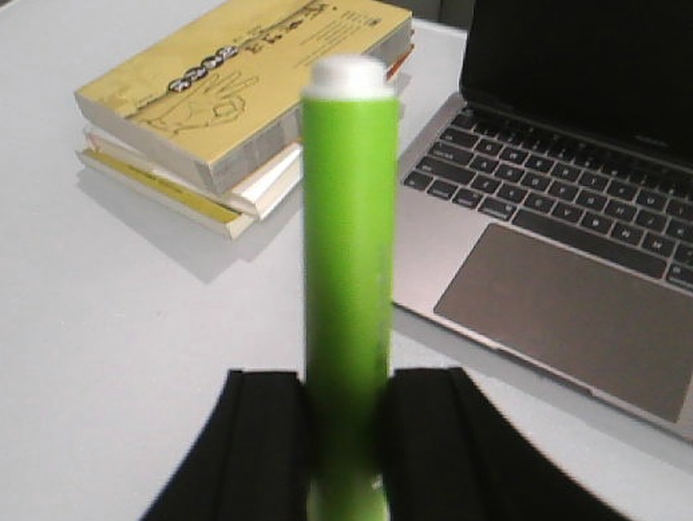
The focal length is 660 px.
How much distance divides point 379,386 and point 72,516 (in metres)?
0.289

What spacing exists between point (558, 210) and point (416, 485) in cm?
38.1

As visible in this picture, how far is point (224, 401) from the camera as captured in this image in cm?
10.3

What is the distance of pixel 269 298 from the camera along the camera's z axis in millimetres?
417

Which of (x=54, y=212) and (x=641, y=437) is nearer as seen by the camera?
(x=641, y=437)

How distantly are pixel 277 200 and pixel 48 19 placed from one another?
379mm

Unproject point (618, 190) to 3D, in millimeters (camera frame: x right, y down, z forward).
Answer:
(183, -47, 449)

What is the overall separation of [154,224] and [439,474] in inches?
15.97

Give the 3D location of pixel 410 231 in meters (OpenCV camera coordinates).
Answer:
(0.042, -0.019, 0.435)

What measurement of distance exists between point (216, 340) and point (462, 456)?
0.321m

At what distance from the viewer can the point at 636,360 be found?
367 millimetres

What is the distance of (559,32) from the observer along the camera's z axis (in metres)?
0.461

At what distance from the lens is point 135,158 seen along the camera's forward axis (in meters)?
0.468

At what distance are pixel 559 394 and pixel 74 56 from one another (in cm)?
50.9

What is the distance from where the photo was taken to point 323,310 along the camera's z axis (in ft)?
0.331

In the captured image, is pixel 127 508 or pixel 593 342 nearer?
pixel 127 508

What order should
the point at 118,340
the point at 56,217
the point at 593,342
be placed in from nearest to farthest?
1. the point at 593,342
2. the point at 118,340
3. the point at 56,217

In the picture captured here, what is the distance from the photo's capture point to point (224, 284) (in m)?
0.425

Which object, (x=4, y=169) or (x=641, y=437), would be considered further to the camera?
(x=4, y=169)

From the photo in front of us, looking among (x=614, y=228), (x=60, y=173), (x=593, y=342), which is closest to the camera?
(x=593, y=342)

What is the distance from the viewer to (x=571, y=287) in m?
0.400

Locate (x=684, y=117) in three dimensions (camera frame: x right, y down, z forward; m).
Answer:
(0.229, -0.097, 0.452)

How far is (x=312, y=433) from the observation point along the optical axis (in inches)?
4.31
